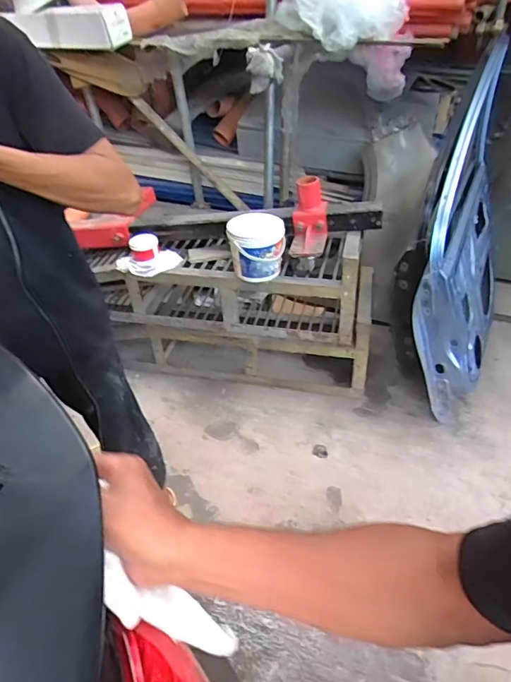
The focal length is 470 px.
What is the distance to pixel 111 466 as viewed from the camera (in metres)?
0.397

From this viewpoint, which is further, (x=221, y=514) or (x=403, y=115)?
(x=403, y=115)

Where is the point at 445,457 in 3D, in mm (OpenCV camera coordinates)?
(672, 412, 1645)

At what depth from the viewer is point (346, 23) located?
1456mm

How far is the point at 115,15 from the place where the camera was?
5.445 feet

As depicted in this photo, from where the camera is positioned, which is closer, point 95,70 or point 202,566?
point 202,566

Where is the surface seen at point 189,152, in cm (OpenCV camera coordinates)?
(-31.7, -90.5, 224.1)

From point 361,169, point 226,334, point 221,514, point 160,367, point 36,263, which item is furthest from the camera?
point 361,169

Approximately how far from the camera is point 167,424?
185.6 centimetres

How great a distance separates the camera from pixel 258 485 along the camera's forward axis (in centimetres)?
163.1

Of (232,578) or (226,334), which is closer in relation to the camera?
(232,578)

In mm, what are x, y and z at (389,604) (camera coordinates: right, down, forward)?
(101, 199, 352)

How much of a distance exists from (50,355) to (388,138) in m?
1.935

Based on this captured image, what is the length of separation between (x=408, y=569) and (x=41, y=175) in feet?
2.300

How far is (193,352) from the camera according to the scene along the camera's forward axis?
207.5 cm

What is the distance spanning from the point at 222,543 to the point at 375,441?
1466mm

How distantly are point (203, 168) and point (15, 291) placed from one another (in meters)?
1.643

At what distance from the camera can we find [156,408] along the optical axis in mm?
1875

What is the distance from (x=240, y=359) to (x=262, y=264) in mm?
596

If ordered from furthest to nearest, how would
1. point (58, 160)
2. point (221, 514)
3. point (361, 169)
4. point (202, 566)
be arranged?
point (361, 169) > point (221, 514) > point (58, 160) > point (202, 566)

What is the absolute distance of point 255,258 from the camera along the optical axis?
159.3 cm

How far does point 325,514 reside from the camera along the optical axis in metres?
1.547

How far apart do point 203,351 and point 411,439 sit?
0.935 m
